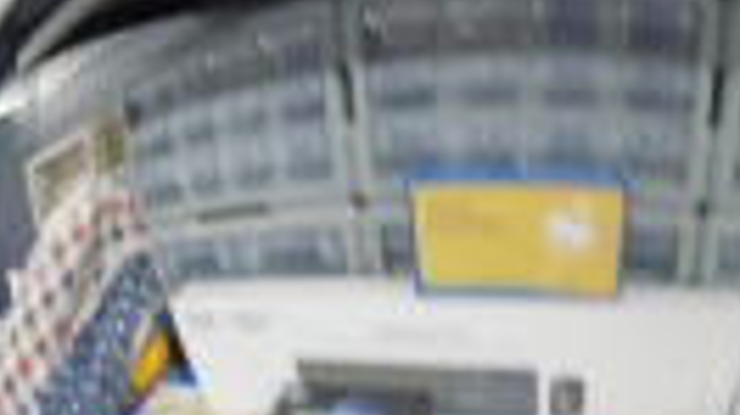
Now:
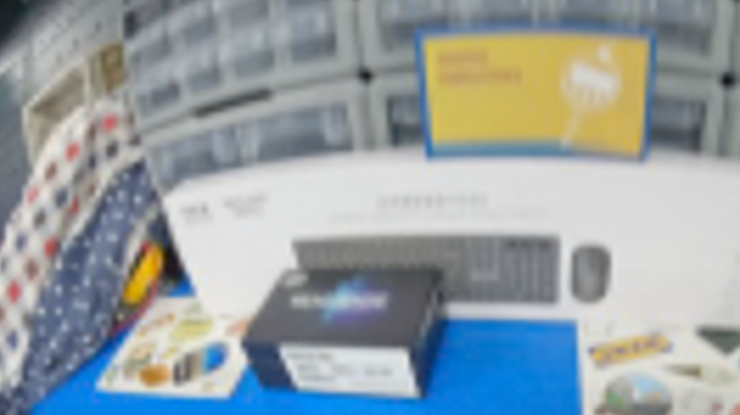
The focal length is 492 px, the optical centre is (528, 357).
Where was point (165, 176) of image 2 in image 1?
[170, 273]
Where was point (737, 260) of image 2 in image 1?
[704, 384]
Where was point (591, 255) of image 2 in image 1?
[567, 384]
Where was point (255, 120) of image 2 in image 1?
[255, 233]
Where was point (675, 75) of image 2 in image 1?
[651, 210]
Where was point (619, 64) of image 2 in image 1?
[594, 216]
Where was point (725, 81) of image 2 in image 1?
[700, 211]
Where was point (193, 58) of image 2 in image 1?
[194, 162]
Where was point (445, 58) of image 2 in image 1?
[433, 207]
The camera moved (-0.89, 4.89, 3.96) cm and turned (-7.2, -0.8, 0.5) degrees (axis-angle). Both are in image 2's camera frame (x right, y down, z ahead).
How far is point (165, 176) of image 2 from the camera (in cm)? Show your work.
In image 1: (170, 273)
Lens distortion: too large to triangulate
Depth: about 39.1 cm
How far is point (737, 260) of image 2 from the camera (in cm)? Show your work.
In image 1: (704, 384)
Lens distortion: too large to triangulate
Depth: about 36.2 cm
